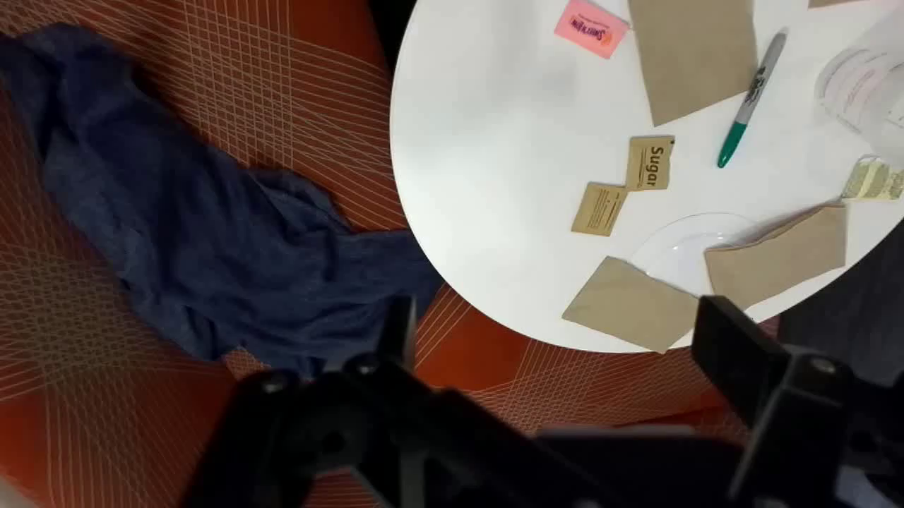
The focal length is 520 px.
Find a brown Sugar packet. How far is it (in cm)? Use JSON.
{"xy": [651, 147], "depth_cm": 54.4}
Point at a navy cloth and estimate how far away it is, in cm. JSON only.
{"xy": [227, 244], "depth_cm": 83.8}
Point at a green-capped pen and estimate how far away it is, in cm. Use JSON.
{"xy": [777, 46], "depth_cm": 48.9}
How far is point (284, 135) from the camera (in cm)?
80.5
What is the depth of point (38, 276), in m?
0.722
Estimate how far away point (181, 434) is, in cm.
93.6
